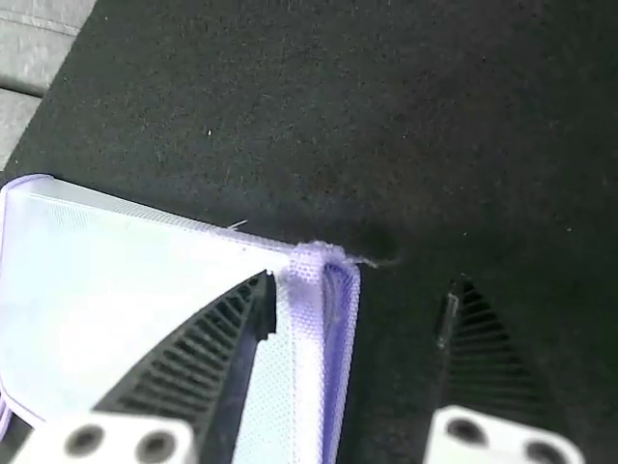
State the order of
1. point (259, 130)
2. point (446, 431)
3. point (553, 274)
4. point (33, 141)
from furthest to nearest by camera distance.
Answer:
point (33, 141)
point (259, 130)
point (553, 274)
point (446, 431)

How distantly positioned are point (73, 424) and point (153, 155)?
0.497 ft

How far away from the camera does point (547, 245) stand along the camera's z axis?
13.2 cm

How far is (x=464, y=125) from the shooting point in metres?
0.143

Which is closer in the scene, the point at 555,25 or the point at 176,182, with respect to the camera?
the point at 555,25

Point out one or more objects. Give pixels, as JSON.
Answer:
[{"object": "pouch", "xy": [126, 280]}]

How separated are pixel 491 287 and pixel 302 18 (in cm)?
12.3

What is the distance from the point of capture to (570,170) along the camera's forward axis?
129mm

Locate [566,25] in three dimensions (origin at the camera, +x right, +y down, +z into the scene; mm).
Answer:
(75, -62, 130)

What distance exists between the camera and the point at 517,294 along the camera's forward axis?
136 millimetres

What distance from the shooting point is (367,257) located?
0.519 feet

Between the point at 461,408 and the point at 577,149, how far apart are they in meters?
0.088

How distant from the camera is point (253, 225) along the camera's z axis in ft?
0.594

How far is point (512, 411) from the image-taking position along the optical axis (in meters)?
0.083

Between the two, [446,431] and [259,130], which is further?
[259,130]

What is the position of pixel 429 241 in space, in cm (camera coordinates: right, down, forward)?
(3.8, 0.3, 14.8)

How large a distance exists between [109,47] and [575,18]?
0.207m

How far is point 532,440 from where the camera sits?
0.250ft
